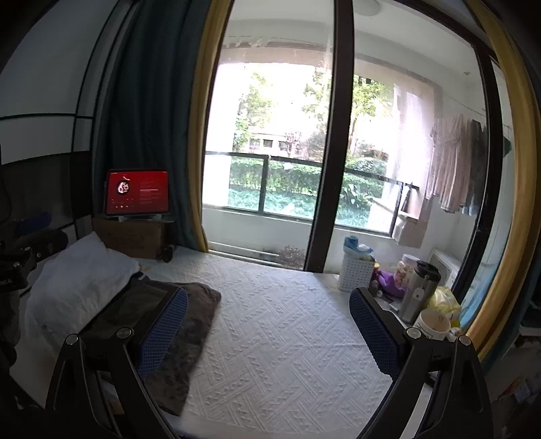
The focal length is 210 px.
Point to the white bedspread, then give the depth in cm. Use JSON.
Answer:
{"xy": [287, 338], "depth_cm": 41.6}

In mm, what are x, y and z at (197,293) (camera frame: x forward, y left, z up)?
(477, 175, -153)

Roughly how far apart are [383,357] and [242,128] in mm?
780

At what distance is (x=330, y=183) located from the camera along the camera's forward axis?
0.659 m

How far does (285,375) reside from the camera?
12.58 inches

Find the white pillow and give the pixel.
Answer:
[77,287]

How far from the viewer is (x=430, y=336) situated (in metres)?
0.315

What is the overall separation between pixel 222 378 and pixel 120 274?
1.319ft

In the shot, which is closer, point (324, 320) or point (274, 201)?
point (324, 320)

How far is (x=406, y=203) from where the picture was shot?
6.187ft

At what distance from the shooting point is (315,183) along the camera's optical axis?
0.776 m

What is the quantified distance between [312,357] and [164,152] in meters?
0.704

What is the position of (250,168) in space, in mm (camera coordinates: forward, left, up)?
(777, 73, 246)

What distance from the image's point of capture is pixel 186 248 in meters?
0.758

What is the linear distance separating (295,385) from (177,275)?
45.5 centimetres

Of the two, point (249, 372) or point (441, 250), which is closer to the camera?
point (249, 372)

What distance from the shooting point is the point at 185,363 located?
0.967 ft

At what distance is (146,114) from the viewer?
582 millimetres
